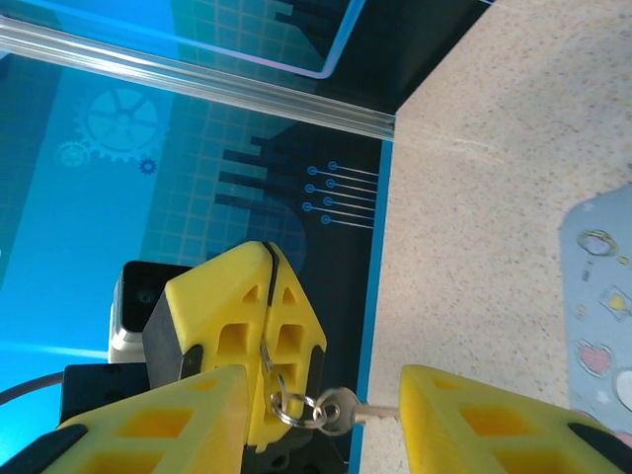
sensor-to-pixel [386, 376] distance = 56.7 cm
distance from the key at [348, 411] to pixel [156, 308] = 7.7 cm
pixel [101, 322] distance from lens = 62.9 cm
real distance pixel [32, 123] to pixel [101, 322] = 35.9 cm
nearer the camera, pixel [312, 438] or the key at [348, 411] = the key at [348, 411]
